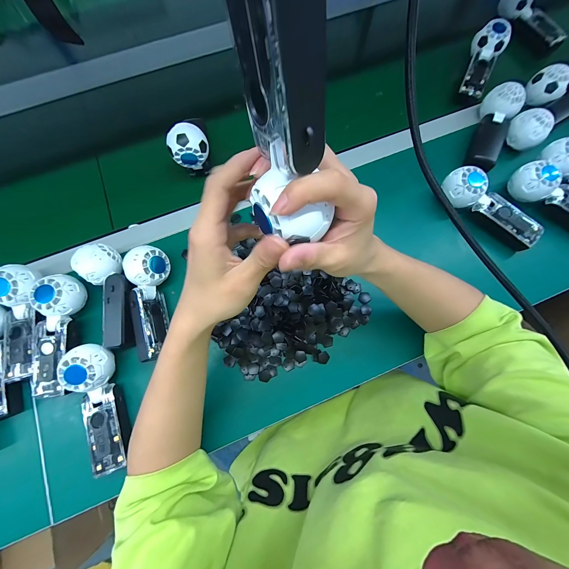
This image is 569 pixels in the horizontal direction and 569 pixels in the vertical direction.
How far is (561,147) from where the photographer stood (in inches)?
16.77

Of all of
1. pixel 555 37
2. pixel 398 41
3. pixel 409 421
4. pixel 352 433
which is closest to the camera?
pixel 409 421

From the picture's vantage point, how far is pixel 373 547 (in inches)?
7.74

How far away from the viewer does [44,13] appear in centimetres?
19.4

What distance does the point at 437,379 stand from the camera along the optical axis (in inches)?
14.44

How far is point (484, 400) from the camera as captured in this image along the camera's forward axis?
26.8cm

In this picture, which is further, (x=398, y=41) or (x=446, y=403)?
(x=398, y=41)

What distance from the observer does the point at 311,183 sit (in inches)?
5.89

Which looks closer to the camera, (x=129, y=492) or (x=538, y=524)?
(x=538, y=524)

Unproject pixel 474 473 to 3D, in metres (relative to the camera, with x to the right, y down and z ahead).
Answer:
(0.167, 0.166, 0.219)

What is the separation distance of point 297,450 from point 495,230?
19.52 inches

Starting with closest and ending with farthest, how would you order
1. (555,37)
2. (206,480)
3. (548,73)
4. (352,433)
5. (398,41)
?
1. (206,480)
2. (352,433)
3. (548,73)
4. (555,37)
5. (398,41)

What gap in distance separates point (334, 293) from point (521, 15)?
2.536 feet

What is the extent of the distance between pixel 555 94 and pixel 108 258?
33.29 inches

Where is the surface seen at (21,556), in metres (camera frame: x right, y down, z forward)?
(-0.821, 0.848, 0.777)

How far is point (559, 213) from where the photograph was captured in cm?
43.2

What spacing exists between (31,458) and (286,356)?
1.277 feet

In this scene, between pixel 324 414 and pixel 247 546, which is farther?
pixel 324 414

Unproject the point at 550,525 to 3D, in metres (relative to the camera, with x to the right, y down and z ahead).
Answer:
(0.181, 0.164, 0.169)

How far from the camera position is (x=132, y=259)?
1.185 feet

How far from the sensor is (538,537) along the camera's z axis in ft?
0.551

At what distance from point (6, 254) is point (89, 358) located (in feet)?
1.316

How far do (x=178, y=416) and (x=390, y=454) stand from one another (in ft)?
0.784
